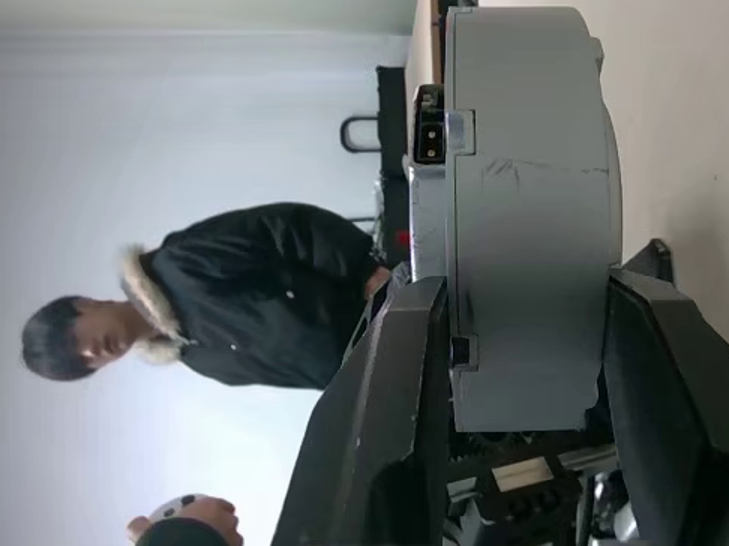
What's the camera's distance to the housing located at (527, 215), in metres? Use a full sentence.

The housing located at (527, 215) has a depth from the camera of 0.091 m.

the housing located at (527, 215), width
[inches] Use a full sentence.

The housing located at (527, 215) is roughly 1.1 in across.

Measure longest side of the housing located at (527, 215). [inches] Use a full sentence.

Measured along its longest side, the housing located at (527, 215) is about 3.1 in.

